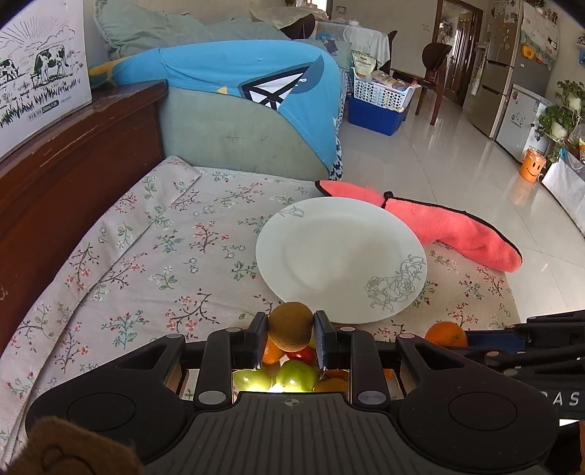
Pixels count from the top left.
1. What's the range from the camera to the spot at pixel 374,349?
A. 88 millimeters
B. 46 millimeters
A. 88 millimeters
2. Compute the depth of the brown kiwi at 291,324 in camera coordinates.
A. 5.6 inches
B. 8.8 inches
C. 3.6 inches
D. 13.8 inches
A. 5.6 inches
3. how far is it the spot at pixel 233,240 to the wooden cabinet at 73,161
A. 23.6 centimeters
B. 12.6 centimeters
A. 23.6 centimeters
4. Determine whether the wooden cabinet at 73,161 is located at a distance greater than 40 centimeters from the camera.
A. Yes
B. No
B. No
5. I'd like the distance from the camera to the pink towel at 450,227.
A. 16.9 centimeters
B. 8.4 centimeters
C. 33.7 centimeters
C. 33.7 centimeters
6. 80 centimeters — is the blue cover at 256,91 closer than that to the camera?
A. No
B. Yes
B. Yes
